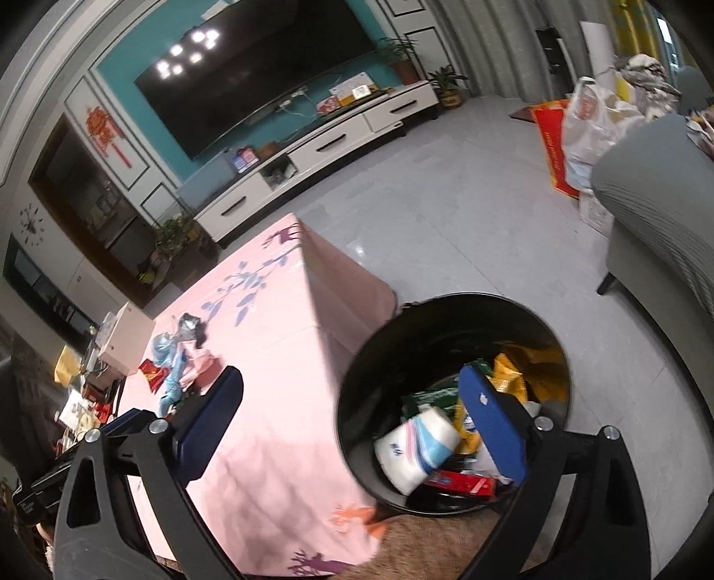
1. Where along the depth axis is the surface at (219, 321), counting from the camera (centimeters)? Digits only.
49.9
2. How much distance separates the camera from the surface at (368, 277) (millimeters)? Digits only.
782
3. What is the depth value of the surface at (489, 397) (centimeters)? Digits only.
8.5
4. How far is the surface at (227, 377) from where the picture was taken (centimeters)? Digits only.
9.9
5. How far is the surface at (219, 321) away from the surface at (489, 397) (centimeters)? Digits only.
52.3
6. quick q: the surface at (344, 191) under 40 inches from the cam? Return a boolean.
False
